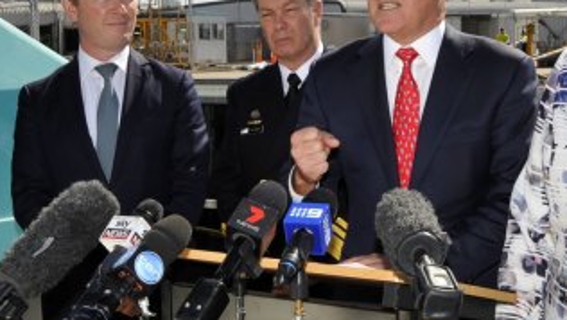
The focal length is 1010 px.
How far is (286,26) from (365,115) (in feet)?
4.75

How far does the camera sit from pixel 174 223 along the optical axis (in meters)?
2.32

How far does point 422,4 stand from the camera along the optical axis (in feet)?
9.78

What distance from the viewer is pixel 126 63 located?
363 cm

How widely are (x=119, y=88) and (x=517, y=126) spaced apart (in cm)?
144

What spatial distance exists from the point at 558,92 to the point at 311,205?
676 mm

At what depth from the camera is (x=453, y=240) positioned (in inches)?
114

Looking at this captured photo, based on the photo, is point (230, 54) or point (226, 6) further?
point (226, 6)

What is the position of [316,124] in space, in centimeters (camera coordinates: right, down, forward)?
(10, -11, 314)

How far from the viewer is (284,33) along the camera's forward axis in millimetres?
4373

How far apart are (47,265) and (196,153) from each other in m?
1.34

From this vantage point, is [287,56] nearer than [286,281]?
No

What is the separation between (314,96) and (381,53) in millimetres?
251

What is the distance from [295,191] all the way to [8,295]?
88 cm

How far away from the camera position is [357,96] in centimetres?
304

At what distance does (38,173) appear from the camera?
3.55 m

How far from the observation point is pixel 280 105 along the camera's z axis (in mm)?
4335

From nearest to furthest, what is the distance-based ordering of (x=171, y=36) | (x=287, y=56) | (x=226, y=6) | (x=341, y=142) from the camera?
(x=341, y=142) → (x=287, y=56) → (x=171, y=36) → (x=226, y=6)

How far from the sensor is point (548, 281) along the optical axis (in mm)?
2483

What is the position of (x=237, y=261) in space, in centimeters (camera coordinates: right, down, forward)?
(-10, 22, 215)

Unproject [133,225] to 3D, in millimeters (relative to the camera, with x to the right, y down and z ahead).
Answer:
(-360, 157, 2418)

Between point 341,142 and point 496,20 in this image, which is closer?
point 341,142

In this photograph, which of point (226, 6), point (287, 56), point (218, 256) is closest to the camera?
point (218, 256)
